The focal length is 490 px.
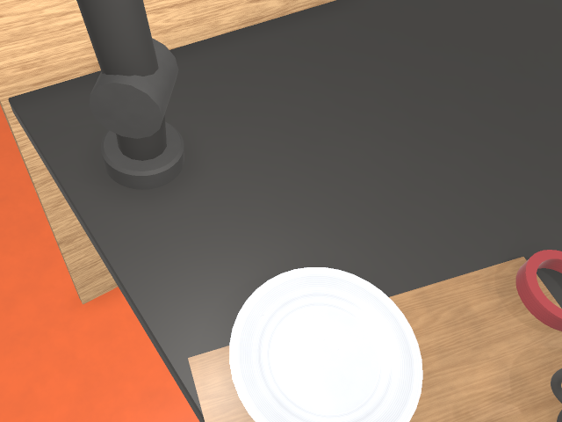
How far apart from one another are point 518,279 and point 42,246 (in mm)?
1135

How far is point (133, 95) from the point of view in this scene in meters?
0.519

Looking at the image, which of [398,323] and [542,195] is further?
[542,195]

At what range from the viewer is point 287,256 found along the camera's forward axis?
23.90 inches

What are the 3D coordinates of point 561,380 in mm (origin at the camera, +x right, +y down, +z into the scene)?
(288, 173, 506)

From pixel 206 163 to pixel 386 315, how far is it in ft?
1.022

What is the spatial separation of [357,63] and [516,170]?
0.318m

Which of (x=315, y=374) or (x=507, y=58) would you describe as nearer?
(x=315, y=374)

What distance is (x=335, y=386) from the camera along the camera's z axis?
515 millimetres

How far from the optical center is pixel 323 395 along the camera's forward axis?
0.508 metres

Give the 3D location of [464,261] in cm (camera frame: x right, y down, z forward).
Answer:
(23.9, 6.6, 64.0)

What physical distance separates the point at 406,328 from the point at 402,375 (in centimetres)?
5.4

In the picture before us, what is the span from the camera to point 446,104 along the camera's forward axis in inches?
32.69

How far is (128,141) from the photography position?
59.3cm

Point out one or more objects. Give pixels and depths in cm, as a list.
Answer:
- plate (324, 351): 53.6 cm

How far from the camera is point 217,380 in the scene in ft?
1.659

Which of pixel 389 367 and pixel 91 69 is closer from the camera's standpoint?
pixel 389 367

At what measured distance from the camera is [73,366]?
3.673 feet
